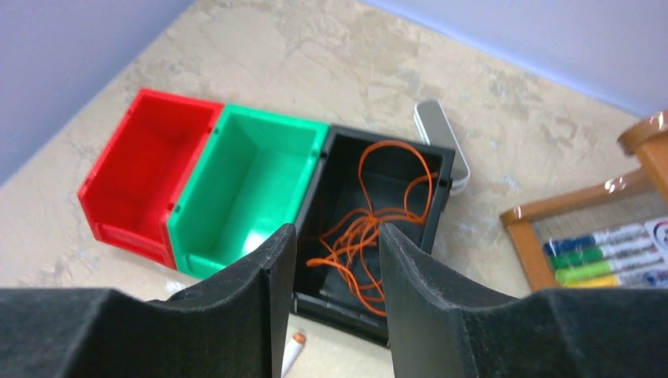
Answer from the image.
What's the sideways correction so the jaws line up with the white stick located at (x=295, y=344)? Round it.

4 centimeters left

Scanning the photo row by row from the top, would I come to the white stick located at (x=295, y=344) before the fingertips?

no

